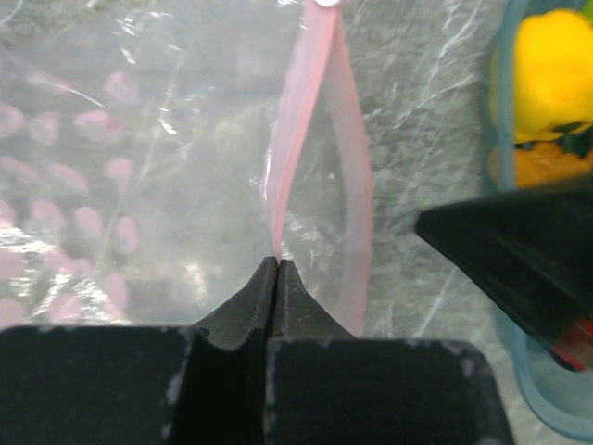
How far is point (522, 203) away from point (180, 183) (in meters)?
0.242

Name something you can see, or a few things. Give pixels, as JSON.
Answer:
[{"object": "clear zip-top bag", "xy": [102, 176]}]

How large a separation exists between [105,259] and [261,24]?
232 mm

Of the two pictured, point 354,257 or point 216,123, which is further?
point 354,257

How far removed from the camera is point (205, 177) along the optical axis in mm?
300

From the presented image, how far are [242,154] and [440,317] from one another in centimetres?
23.0

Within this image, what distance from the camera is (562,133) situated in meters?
0.280

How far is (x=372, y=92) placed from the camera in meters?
0.300

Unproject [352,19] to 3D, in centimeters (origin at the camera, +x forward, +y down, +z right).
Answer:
(29.1, -16.6, 4.6)

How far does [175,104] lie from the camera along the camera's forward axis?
11.45 inches

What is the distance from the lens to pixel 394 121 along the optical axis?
30.5 centimetres

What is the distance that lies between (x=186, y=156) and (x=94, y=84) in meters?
0.090

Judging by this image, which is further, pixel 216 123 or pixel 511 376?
pixel 511 376

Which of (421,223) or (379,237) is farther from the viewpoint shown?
(379,237)

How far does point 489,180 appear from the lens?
317 mm

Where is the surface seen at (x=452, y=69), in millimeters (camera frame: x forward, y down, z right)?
(302, -130, 132)

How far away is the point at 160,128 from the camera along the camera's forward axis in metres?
0.293

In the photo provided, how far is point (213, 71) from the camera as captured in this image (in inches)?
11.39
